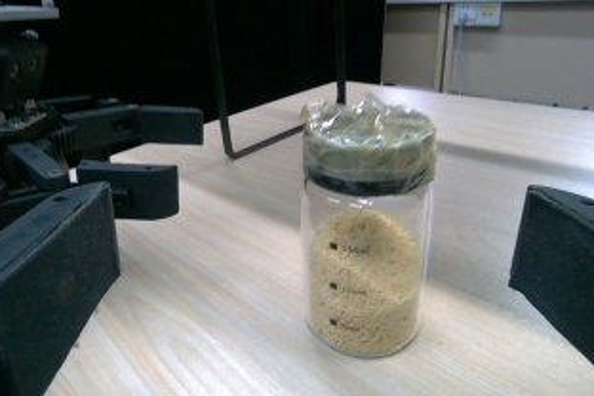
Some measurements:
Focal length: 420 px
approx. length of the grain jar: 12.0 cm
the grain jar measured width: 5.7 cm
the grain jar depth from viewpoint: 16.8 cm
